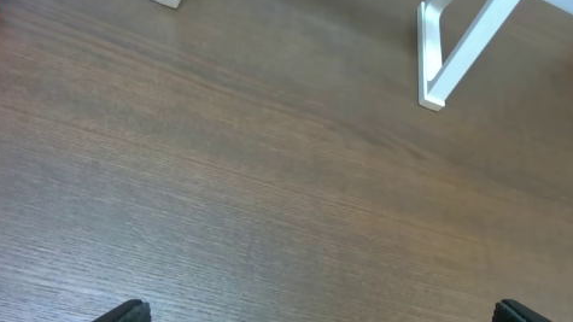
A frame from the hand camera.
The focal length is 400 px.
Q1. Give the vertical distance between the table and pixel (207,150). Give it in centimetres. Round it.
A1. approx. 0 cm

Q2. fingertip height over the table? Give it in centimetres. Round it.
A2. approx. 18 cm

